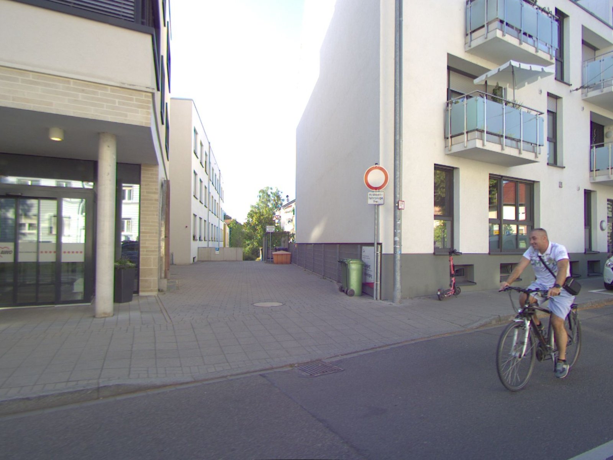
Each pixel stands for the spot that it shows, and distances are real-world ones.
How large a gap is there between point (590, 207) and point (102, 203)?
17.5 meters

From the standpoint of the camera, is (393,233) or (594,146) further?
(594,146)

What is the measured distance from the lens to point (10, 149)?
7249 mm

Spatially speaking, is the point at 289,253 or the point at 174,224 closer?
the point at 174,224

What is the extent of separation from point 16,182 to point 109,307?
21.8 ft

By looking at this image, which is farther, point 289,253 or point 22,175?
point 289,253

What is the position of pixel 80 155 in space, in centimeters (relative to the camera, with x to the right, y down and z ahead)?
(-468, -148, 779)

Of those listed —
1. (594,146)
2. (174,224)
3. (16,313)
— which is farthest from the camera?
(174,224)

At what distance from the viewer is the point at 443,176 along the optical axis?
431 inches

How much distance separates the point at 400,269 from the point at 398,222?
45.6 inches

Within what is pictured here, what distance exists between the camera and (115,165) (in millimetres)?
8777

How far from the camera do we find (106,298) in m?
6.95

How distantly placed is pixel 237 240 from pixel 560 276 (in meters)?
33.5

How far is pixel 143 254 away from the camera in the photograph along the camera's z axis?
9705 mm

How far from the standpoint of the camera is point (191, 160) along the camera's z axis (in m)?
27.3

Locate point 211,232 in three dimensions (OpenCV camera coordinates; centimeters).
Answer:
(-1091, 22, 4311)

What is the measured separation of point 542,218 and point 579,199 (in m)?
2.93

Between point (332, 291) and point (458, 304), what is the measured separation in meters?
4.28

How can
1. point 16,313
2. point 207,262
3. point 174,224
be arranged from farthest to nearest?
1. point 207,262
2. point 174,224
3. point 16,313

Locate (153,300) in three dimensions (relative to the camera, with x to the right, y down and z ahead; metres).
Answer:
(-3.97, 1.77, 9.77)

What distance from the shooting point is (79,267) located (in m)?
8.17

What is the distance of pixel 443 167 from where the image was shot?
34.6ft

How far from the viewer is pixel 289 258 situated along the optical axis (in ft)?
88.9
